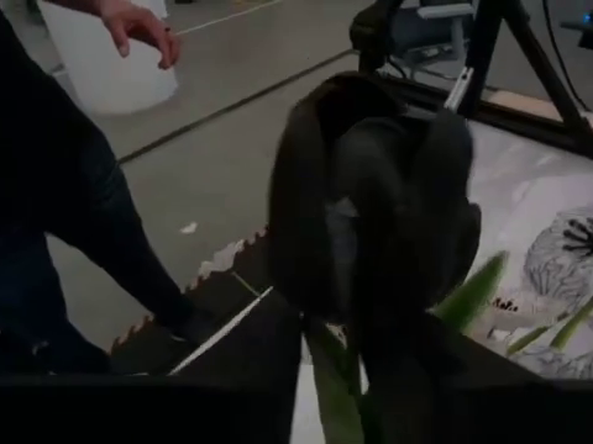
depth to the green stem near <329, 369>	0.10m
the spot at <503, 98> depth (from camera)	0.86m
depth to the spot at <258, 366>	0.06m
